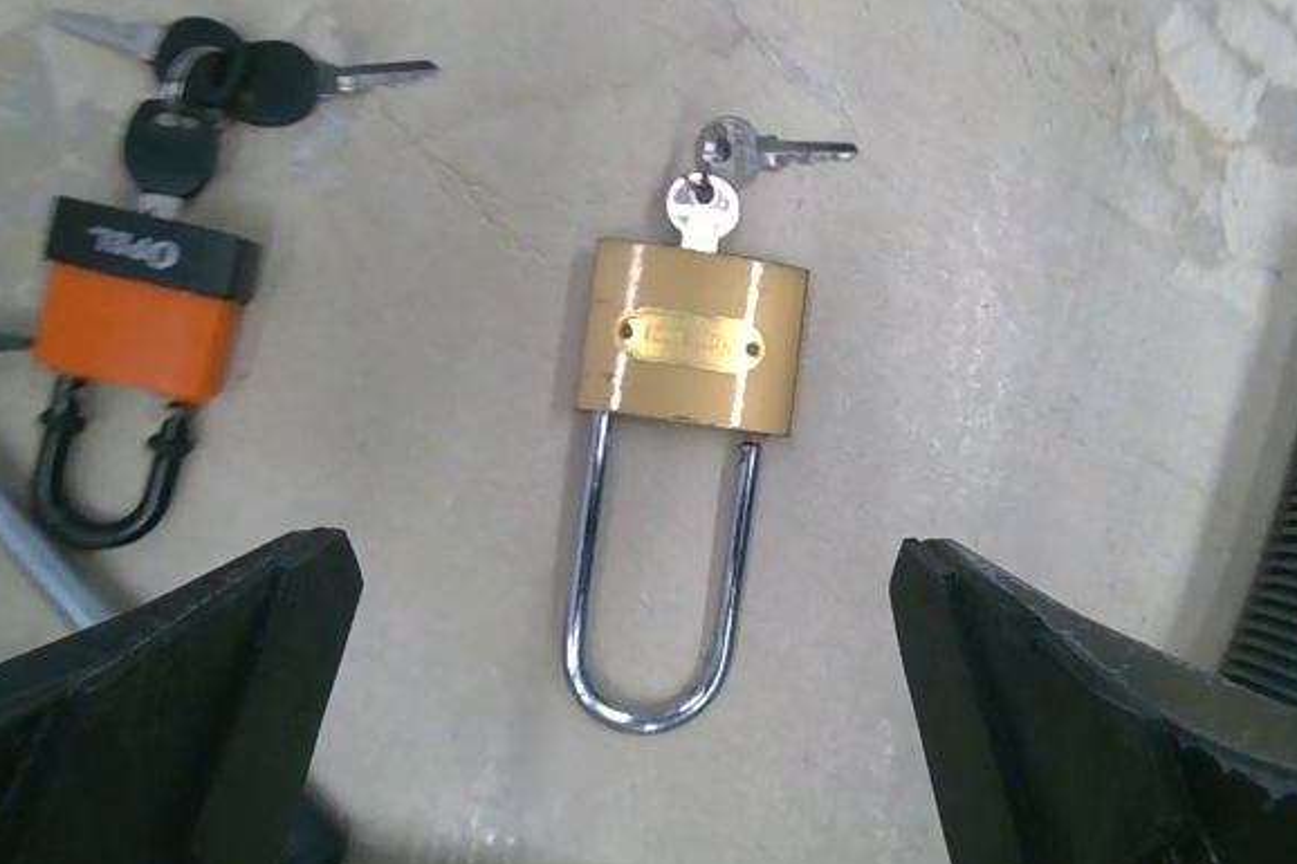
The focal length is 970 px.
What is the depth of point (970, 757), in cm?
11.3
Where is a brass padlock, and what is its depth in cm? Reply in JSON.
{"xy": [694, 319], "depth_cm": 25.0}
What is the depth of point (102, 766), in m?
0.084
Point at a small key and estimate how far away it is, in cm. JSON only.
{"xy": [171, 144], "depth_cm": 23.8}
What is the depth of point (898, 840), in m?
0.265
